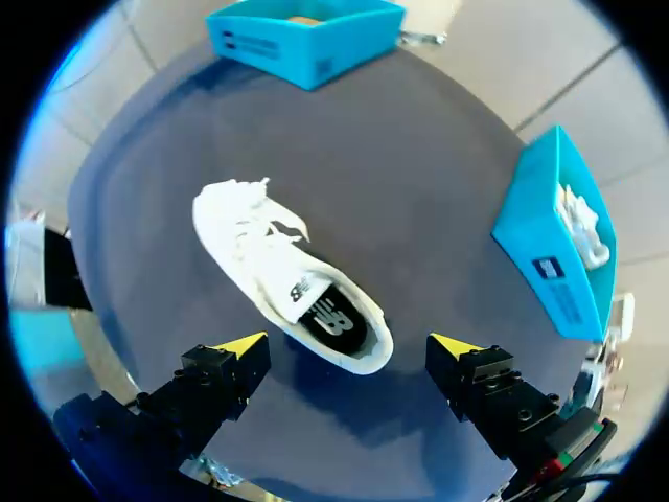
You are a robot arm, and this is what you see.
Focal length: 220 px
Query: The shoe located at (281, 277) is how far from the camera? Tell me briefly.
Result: Depth: 186mm.
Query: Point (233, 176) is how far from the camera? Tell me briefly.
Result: Depth: 283mm.
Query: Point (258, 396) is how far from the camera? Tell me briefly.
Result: Depth: 250mm.
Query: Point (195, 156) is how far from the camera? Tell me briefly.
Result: Depth: 279mm.
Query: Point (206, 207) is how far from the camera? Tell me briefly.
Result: Depth: 210mm.
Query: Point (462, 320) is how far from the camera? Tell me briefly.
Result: Depth: 297mm.
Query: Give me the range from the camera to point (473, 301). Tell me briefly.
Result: Its depth is about 303mm.
